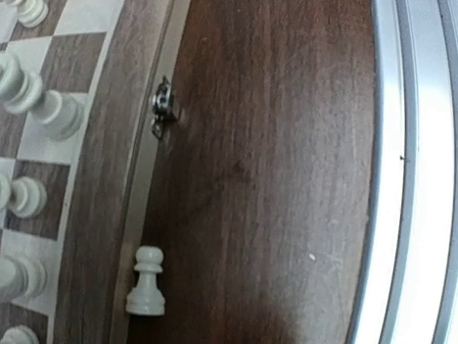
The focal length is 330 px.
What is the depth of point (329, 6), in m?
0.134
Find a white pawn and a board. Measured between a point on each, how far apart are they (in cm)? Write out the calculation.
White pawn: at (145, 301), depth ≈ 12.7 cm
Board: at (97, 48), depth ≈ 12.4 cm
Gap across the image ≈ 10.8 cm
Depth gap = 12.7 - 12.4 = 0.3 cm
Straight-line distance = sqrt(gap across the image^2 + depth gap^2) = sqrt(10.8^2 + 0.3^2) = 10.8 cm
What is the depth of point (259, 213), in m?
0.133
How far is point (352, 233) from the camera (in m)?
0.127
